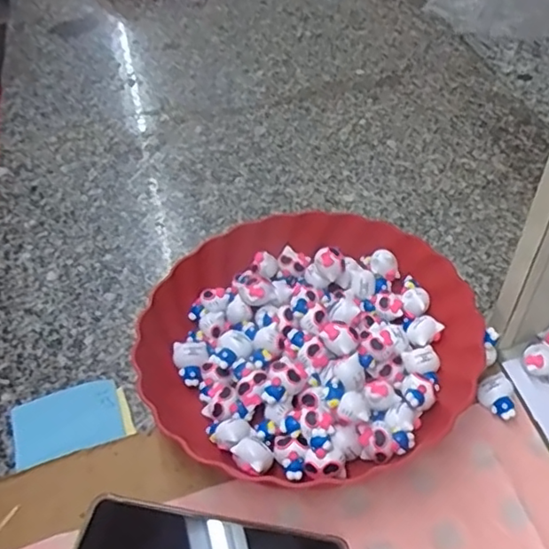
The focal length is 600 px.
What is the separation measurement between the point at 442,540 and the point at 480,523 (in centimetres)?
2.8

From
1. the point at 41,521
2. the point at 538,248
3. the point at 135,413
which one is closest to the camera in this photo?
the point at 538,248

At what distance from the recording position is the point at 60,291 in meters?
0.535

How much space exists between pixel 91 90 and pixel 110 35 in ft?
0.433

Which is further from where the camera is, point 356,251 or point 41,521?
point 356,251

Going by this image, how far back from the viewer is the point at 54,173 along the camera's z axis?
649 millimetres

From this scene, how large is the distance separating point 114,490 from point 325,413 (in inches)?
5.92

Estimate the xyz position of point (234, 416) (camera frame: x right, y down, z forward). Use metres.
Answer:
(-0.027, 0.099, 0.418)

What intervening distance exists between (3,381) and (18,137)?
13.01 inches

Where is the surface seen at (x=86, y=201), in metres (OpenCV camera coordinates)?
(-0.188, -0.073, 0.616)

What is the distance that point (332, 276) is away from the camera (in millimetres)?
485

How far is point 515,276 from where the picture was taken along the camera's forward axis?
0.389 m

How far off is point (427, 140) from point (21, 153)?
1.440 ft

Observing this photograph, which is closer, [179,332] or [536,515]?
[536,515]

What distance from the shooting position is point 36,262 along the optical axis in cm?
56.1

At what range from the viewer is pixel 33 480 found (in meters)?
0.417

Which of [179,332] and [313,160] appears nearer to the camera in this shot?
[179,332]

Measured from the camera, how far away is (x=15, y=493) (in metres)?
0.412

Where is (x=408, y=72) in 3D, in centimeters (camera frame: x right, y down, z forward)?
(16.6, -25.0, 73.4)

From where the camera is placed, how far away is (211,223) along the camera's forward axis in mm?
586

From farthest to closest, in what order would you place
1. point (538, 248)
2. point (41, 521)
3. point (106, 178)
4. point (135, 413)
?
point (106, 178) → point (135, 413) → point (41, 521) → point (538, 248)

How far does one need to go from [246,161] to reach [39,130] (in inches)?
9.61

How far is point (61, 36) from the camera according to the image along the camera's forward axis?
839mm
